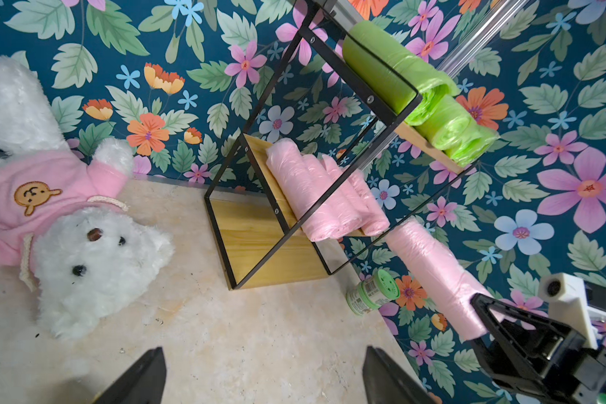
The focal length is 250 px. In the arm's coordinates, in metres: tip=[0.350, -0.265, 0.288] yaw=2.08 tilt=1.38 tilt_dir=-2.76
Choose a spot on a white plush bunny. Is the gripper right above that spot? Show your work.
White plush bunny: at (45, 209)
Going straight down, the gripper lands: below the image
Error right in the image ≈ -0.169 m
Error up in the image ≈ 0.172 m
Image right, in the arm's axes = (cos(yaw), sin(yaw)) = (cos(2.08), sin(2.08)) = (-0.487, 0.873)
Image up, in the arm's axes = (-sin(yaw), cos(yaw)) = (-0.873, -0.487)
Move = error right × image right + error up × image up = -0.169 × (-0.487, 0.873) + 0.172 × (-0.873, -0.487) = (-0.068, -0.231) m
Goal = tip + move = (0.350, -0.265) + (-0.068, -0.231) = (0.282, -0.496) m
Length of the move = √((-0.068)² + (-0.231)²) = 0.241 m
Lined up (within 0.02 m)? 0.241 ≥ 0.02, so no
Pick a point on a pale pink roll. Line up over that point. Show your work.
Pale pink roll: at (284, 162)
Going straight down, the gripper lands: below the image
Error right in the image ≈ 0.061 m
Error up in the image ≈ 0.297 m
Image right, in the arm's axes = (cos(yaw), sin(yaw)) = (cos(2.08), sin(2.08)) = (-0.487, 0.873)
Image up, in the arm's axes = (-sin(yaw), cos(yaw)) = (-0.873, -0.487)
Move = error right × image right + error up × image up = 0.061 × (-0.487, 0.873) + 0.297 × (-0.873, -0.487) = (-0.289, -0.091) m
Goal = tip + move = (0.350, -0.265) + (-0.289, -0.091) = (0.061, -0.356) m
Length of the move = √((-0.289)² + (-0.091)²) = 0.303 m
Lined up already (within 0.02 m)? 0.303 ≥ 0.02, so no
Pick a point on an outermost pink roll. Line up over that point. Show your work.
Outermost pink roll: at (448, 283)
Going straight down, the gripper lands: below the image
Error right in the image ≈ 0.247 m
Error up in the image ≈ 0.133 m
Image right, in the arm's axes = (cos(yaw), sin(yaw)) = (cos(2.08), sin(2.08)) = (-0.487, 0.873)
Image up, in the arm's axes = (-sin(yaw), cos(yaw)) = (-0.873, -0.487)
Move = error right × image right + error up × image up = 0.247 × (-0.487, 0.873) + 0.133 × (-0.873, -0.487) = (-0.236, 0.151) m
Goal = tip + move = (0.350, -0.265) + (-0.236, 0.151) = (0.114, -0.114) m
Length of the move = √((-0.236)² + 0.151²) = 0.280 m
Lined up already (within 0.02 m)? 0.280 ≥ 0.02, so no
